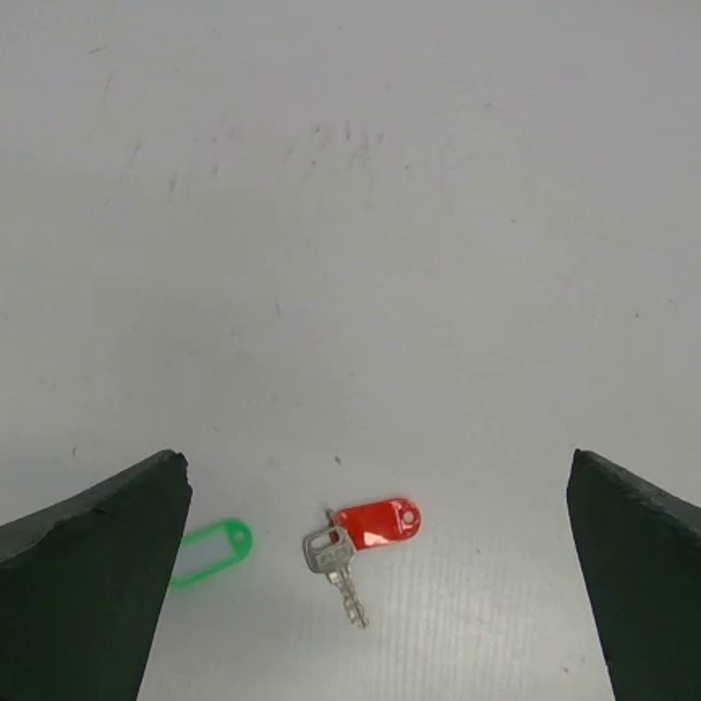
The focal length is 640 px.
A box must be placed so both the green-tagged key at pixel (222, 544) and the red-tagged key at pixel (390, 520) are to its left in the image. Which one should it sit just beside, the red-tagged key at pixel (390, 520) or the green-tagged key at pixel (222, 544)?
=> the red-tagged key
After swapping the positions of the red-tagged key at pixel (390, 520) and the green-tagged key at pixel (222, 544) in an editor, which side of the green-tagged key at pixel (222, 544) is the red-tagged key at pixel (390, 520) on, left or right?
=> left
